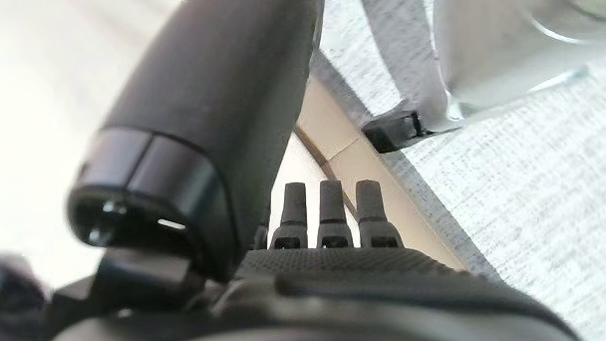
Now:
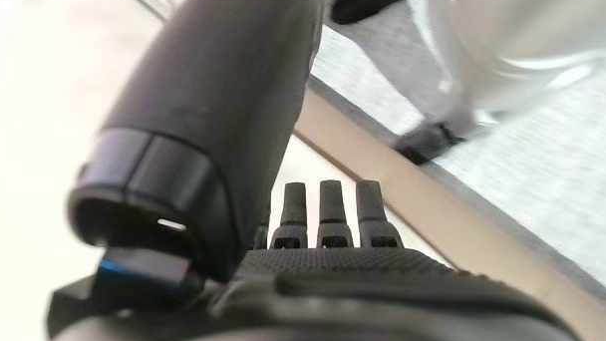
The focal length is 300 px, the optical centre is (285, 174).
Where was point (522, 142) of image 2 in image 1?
[484, 147]
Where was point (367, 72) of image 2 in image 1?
[359, 40]
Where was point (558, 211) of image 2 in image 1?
[496, 219]
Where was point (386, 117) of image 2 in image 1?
[366, 93]
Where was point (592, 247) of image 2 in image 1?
[516, 258]
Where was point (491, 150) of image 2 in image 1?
[454, 148]
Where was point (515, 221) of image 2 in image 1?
[455, 220]
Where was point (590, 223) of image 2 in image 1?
[521, 236]
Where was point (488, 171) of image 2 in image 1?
[445, 168]
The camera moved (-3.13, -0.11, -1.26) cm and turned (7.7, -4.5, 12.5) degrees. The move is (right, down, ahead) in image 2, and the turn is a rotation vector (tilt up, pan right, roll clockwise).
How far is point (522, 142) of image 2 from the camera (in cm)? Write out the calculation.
Same point in image 1: (484, 147)
Lens distortion: small
Corrected for the turn = (484, 147) rotated by (-7.7, 4.5, -12.5) degrees = (510, 140)
Shift in x = 510 - 522 = -12 px
Pixels from centre = 510 - 285 = 225 px
Depth = (focal length * move right - pixels from centre * move ahead) / shift = (300 * (-3.13) - 225 * (-1.26)) / (-12) = (-939 - (-283.5)) / (-12) = -655.5 / (-12) = 54.6 cm
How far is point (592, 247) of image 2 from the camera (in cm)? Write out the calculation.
Same point in image 1: (516, 258)
Lens distortion: small
Corrected for the turn = (516, 258) rotated by (-7.7, 4.5, -12.5) degrees = (585, 249)
Shift in x = 585 - 592 = -7 px, too small to triangulate
Estimated depth ≈ 51.9 cm
